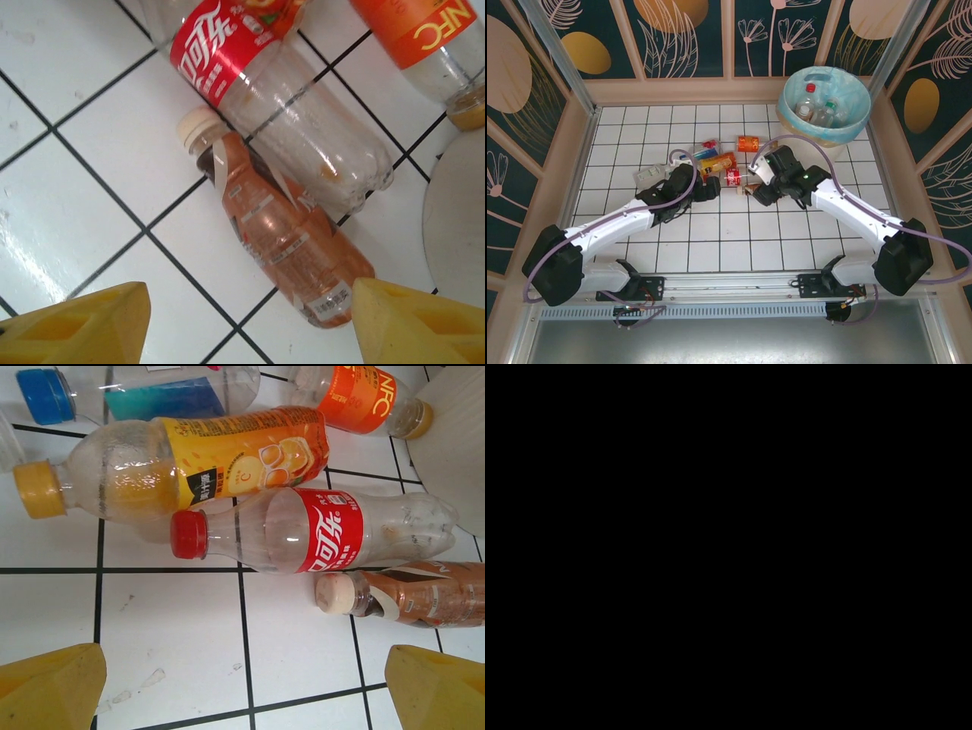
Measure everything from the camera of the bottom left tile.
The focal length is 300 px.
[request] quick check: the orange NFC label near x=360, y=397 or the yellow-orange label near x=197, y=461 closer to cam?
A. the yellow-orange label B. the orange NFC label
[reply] A. the yellow-orange label
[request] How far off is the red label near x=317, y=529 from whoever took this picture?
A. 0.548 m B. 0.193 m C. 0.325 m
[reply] B. 0.193 m
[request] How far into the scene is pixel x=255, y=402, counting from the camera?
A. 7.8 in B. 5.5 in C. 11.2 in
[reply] C. 11.2 in
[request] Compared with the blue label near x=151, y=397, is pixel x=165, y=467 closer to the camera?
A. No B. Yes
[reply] B. Yes
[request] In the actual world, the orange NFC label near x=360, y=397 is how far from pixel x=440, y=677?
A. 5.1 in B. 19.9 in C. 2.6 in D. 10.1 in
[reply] D. 10.1 in
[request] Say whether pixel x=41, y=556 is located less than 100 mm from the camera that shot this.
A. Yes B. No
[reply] B. No
